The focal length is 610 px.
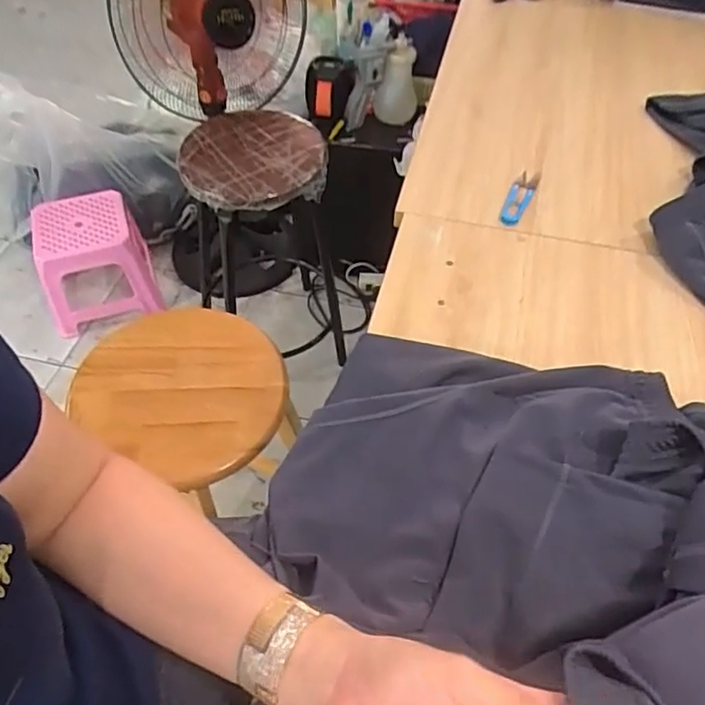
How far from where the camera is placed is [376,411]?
1.859ft

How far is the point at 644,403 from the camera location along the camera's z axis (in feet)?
1.858

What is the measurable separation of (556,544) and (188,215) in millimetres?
1470

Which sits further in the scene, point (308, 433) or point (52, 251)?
point (52, 251)

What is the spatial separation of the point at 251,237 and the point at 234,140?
61.1 cm

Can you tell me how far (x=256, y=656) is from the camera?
303mm

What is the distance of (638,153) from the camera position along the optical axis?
86.8cm

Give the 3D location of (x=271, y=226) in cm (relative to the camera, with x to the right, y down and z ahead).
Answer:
(-23.6, -36.7, 178.0)

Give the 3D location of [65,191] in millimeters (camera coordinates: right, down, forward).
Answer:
(-715, -402, 1522)

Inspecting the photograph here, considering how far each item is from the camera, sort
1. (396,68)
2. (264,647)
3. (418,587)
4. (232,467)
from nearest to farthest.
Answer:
1. (264,647)
2. (418,587)
3. (232,467)
4. (396,68)

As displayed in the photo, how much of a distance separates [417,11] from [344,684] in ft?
5.214

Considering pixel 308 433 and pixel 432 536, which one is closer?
pixel 432 536

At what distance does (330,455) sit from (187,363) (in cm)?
35.9

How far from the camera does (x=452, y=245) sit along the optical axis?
2.433 ft

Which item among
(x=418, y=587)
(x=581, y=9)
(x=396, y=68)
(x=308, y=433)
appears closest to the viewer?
(x=418, y=587)

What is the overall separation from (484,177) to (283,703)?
764 millimetres

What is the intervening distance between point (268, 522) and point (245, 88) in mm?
1584

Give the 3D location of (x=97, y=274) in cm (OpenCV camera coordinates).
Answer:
(-66.5, -20.5, 159.4)

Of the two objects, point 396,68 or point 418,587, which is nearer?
point 418,587

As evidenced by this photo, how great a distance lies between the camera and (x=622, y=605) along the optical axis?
437mm

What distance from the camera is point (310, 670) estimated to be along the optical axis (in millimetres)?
293

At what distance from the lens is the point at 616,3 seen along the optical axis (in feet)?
3.655

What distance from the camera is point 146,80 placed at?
129.5cm
